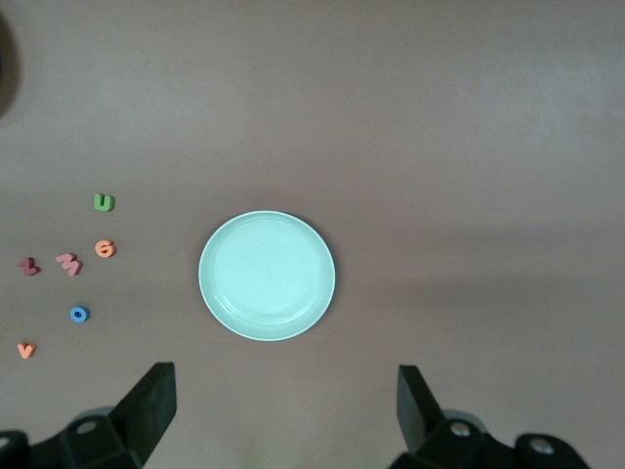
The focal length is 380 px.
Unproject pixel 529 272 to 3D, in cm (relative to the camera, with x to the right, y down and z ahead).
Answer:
(32.3, 5.4, 56.4)

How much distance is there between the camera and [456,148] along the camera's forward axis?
529 millimetres

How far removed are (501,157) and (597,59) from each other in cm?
17.3

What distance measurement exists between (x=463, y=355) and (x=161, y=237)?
0.50 metres

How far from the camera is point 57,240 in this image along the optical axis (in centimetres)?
57.1

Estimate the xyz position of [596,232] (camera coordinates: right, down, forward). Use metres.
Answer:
(0.413, -0.006, 0.549)

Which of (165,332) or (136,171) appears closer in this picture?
(136,171)

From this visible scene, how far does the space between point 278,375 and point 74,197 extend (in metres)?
0.41

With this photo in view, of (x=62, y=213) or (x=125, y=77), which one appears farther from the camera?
(x=62, y=213)

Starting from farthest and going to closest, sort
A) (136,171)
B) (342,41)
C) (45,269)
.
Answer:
(45,269) → (136,171) → (342,41)

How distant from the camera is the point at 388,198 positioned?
0.55 meters

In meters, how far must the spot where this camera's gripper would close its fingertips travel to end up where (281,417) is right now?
0.53

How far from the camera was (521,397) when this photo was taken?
609 millimetres

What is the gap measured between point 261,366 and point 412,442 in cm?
51.7

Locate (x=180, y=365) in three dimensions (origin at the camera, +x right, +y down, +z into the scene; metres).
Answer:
(-0.219, 0.211, 0.612)

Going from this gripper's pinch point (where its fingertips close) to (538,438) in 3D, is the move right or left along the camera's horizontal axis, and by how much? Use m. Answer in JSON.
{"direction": "right", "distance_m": 0.068}

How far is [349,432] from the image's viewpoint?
2.069ft

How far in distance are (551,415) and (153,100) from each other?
0.79m

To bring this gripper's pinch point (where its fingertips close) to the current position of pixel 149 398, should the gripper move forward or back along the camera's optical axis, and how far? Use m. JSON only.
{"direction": "back", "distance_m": 0.040}

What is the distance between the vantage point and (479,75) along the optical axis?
50.8 centimetres

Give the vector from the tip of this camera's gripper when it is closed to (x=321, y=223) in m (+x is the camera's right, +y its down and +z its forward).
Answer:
(0.021, -0.078, 0.392)

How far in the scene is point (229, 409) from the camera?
24.70 inches

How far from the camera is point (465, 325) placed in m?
0.58

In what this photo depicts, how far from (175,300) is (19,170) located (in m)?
0.29

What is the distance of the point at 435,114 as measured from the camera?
0.52 meters

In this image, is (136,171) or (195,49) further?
(136,171)

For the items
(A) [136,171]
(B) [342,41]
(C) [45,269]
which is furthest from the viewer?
(C) [45,269]
